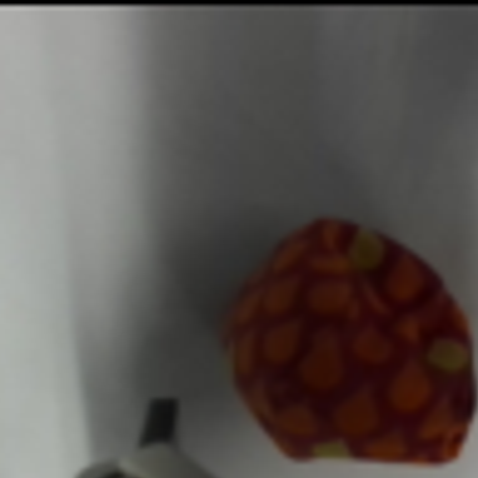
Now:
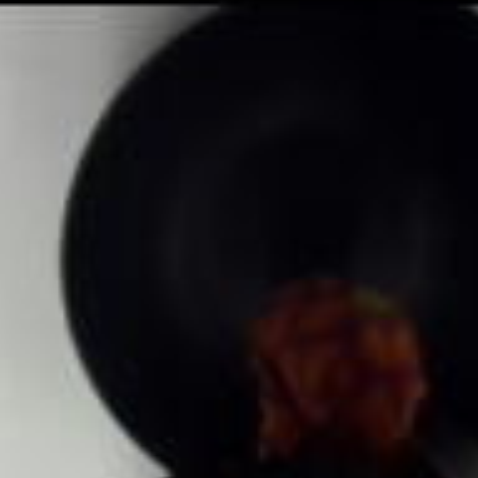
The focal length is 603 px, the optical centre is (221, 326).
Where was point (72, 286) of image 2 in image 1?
out of view
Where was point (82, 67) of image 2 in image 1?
out of view
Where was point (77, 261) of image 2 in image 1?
out of view
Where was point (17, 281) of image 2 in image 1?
out of view
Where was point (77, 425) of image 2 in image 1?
out of view
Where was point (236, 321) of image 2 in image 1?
out of view
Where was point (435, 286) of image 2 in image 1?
out of view
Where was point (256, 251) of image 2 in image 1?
out of view
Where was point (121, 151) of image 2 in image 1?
out of view
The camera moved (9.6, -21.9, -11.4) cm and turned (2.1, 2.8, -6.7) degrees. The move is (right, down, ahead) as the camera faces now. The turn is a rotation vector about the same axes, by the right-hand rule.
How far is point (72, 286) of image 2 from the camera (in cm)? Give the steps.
In image 1: out of view, so can't triangulate
Estimated depth ≈ 19.3 cm
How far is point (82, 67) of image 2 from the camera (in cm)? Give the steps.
In image 1: out of view, so can't triangulate
Estimated depth ≈ 23.7 cm
